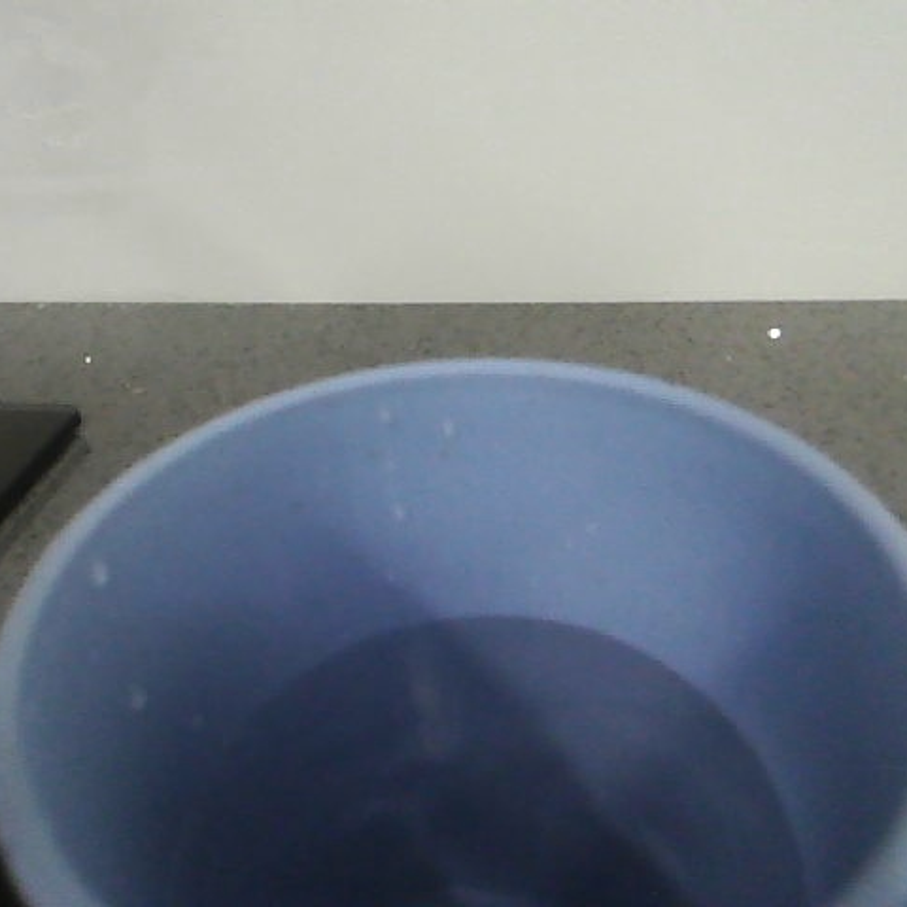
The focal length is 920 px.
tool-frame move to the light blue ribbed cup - Left 0.5 inches; up 0.9 inches; forward 0.1 inches.
